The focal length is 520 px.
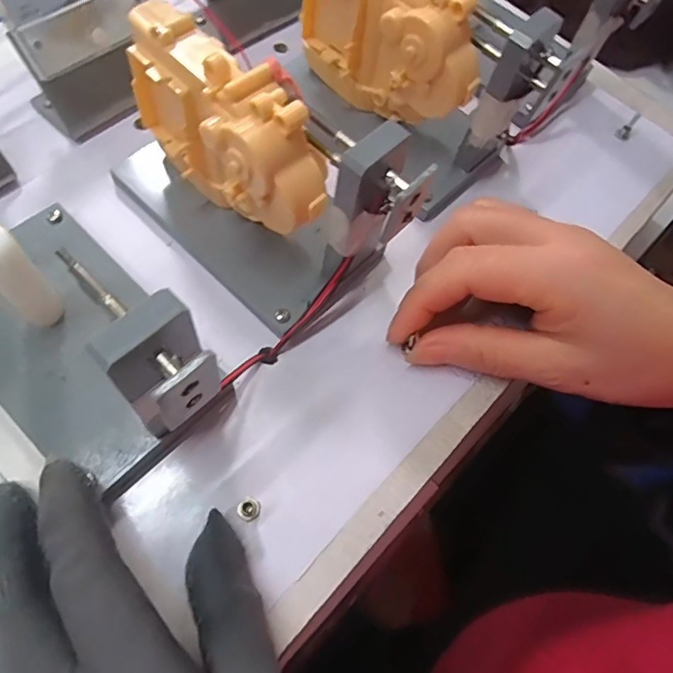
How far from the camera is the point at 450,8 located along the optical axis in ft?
0.719

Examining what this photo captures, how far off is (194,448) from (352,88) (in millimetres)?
201

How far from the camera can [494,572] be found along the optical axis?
0.439 m

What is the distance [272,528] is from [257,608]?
30 mm

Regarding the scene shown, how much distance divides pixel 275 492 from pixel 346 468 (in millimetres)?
30

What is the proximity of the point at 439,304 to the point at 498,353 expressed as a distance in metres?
0.033

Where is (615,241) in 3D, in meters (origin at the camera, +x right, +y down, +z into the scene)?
(0.151, -0.052, 0.283)

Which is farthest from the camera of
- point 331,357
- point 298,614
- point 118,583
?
point 331,357

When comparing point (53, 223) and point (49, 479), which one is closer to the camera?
point (49, 479)

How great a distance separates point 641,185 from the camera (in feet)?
0.978

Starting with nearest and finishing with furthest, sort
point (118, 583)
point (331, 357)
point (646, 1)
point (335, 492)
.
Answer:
point (118, 583)
point (335, 492)
point (331, 357)
point (646, 1)

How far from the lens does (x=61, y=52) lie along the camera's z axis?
0.243 meters

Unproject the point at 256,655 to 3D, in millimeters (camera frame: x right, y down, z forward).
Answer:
(-25, 101, 166)

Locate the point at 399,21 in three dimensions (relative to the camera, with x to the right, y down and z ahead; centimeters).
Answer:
(2.7, -13.4, 22.3)

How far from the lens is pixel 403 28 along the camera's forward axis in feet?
0.737

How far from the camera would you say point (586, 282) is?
19.7cm

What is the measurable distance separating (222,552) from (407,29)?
22.2 cm

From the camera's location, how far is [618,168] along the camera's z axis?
303mm

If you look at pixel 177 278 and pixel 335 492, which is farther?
pixel 177 278

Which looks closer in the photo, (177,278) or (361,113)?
(177,278)

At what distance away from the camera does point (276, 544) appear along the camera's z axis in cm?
19.8

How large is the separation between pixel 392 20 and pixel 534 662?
0.317 meters

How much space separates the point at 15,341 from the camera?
20.8 cm
